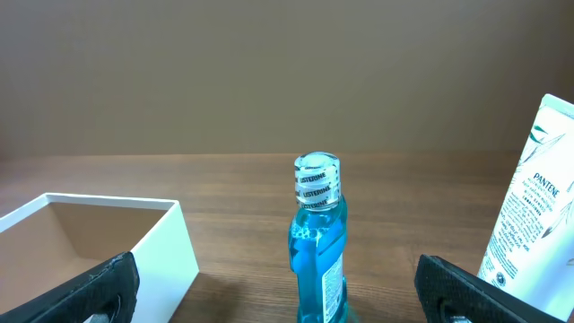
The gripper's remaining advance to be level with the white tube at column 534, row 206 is 6.3cm.
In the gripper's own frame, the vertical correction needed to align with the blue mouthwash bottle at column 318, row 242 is 5.9cm down.
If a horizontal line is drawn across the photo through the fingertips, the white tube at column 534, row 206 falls above it.
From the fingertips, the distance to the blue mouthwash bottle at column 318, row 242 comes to 10.3cm.
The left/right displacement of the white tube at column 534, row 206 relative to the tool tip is 13.7cm right.
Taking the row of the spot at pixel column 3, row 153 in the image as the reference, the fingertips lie below it.
